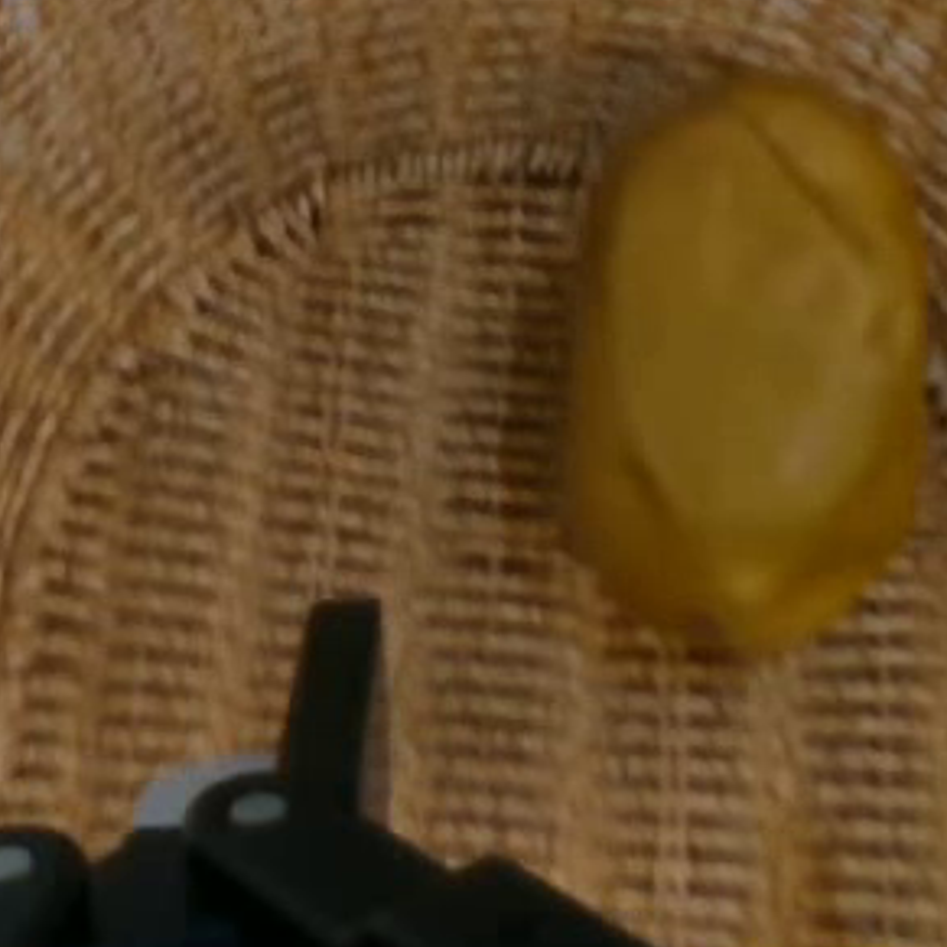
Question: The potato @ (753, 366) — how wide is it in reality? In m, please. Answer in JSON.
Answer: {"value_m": 0.051}

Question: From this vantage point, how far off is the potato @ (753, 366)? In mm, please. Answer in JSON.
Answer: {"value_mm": 276}

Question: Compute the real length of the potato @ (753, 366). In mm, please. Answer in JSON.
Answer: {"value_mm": 89}

